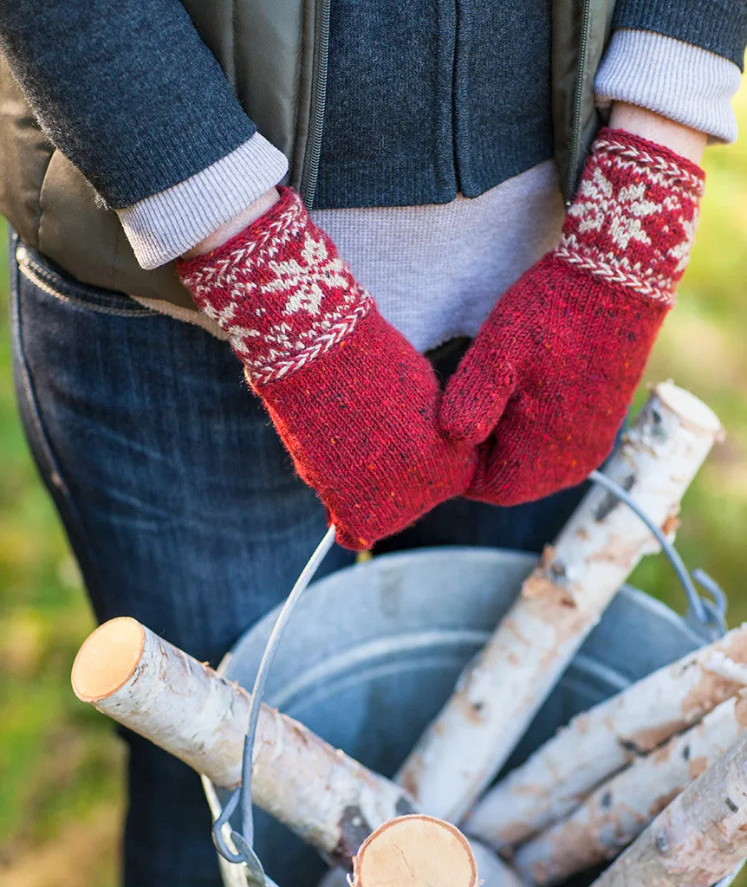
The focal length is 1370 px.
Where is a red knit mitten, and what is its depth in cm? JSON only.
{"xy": [576, 326], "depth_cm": 86.7}
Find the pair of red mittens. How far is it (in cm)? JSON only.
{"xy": [504, 374], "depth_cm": 85.1}
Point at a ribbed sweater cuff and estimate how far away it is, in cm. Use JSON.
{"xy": [200, 201], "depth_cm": 78.4}
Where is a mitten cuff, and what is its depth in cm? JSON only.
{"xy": [633, 216], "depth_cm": 84.9}
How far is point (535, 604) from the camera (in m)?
1.06
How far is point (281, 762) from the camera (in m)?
0.91
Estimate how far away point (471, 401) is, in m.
0.84
